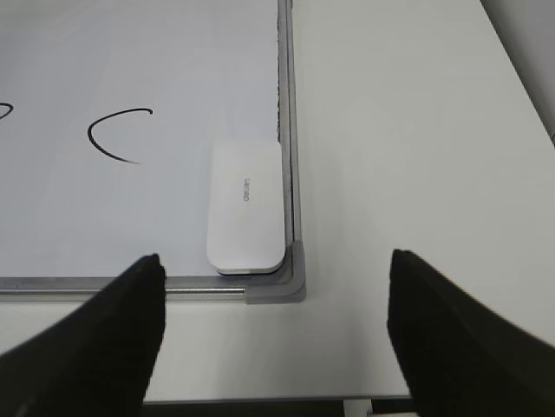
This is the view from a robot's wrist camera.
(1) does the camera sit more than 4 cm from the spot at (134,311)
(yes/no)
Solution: yes
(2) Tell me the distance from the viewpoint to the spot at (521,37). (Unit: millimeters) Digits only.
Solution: 527
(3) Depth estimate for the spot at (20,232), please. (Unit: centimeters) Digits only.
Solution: 37.0
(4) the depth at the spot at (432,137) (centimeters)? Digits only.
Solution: 43.5
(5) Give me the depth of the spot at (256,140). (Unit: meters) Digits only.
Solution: 0.404
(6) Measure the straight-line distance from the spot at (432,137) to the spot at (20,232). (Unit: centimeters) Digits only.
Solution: 39.5
